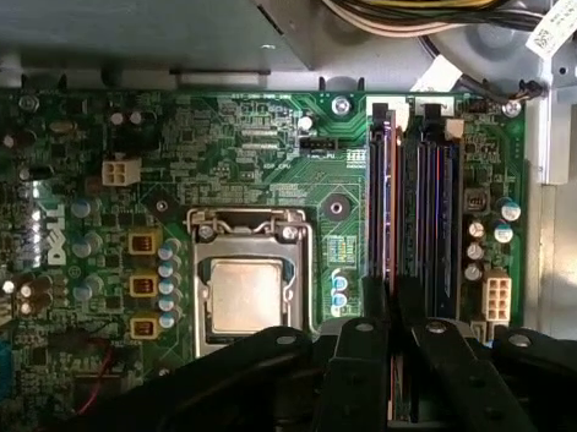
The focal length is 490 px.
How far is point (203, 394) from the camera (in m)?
0.084
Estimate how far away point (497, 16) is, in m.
0.202
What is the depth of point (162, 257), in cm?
20.2
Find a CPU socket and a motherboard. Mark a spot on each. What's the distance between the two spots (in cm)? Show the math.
CPU socket: at (251, 251), depth: about 20.4 cm
Motherboard: at (146, 229), depth: about 20.4 cm
Gap in the image plane: about 4.6 cm
Depth gap = 20.4 - 20.4 = 0.0 cm
Total distance = sqrt(gap in the image plane^2 + depth gap^2) = sqrt(4.6^2 + 0.0^2) = 4.6 cm
